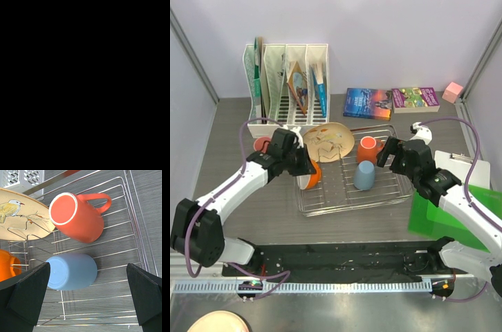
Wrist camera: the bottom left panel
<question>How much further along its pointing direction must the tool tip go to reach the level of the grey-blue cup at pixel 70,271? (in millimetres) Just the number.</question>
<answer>24</answer>
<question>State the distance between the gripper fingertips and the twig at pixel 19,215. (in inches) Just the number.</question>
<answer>9.3</answer>
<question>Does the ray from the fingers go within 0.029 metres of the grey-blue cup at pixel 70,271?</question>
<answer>No</answer>
